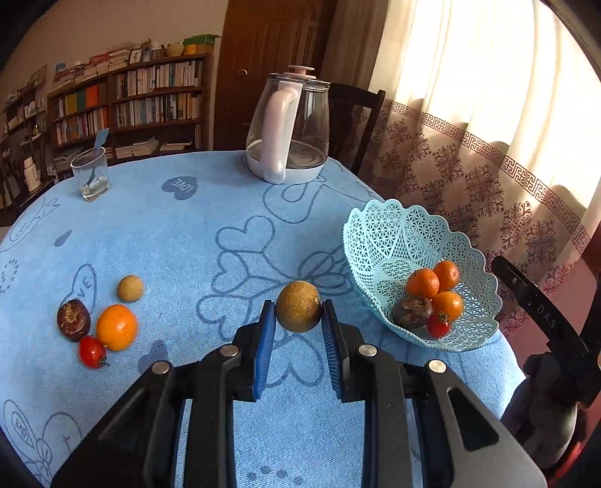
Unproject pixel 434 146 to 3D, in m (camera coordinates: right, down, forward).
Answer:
(0.523, -0.387, 0.713)

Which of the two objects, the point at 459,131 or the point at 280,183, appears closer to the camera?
the point at 280,183

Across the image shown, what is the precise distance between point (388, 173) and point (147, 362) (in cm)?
116.3

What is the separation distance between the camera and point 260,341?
0.08m

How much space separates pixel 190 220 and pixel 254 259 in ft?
0.35

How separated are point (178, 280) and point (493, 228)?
2.434 feet

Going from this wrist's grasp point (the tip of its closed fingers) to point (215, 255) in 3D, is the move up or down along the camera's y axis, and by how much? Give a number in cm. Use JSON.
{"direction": "up", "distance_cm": 2.6}

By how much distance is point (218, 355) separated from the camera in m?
0.07

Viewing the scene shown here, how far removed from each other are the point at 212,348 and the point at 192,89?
1776mm

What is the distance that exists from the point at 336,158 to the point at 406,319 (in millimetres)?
1183

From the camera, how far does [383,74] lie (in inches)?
35.79

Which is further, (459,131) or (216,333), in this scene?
(459,131)

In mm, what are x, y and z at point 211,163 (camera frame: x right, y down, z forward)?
(-169, -162, 406)

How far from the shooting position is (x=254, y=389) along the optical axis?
6.1cm

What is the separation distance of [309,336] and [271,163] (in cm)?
23.7

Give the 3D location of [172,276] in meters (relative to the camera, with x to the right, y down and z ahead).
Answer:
(-0.129, 0.030, 0.212)

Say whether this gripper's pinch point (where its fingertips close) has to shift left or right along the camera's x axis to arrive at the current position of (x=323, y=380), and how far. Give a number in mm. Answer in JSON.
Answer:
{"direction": "right", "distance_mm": 20}

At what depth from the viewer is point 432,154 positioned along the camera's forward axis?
2.409 ft

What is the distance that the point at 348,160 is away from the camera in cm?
120.6

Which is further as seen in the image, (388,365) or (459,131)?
(459,131)

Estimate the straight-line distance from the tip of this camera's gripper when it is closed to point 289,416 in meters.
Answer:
0.09

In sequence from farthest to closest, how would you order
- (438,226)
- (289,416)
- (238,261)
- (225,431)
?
(438,226), (238,261), (289,416), (225,431)

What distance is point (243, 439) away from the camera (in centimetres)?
11.9

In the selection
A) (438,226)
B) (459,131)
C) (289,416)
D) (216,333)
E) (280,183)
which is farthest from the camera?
(459,131)

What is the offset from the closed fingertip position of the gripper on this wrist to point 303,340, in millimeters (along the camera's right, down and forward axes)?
(5, 46, 59)

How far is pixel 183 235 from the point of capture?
0.25 metres

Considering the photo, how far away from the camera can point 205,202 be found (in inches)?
12.21
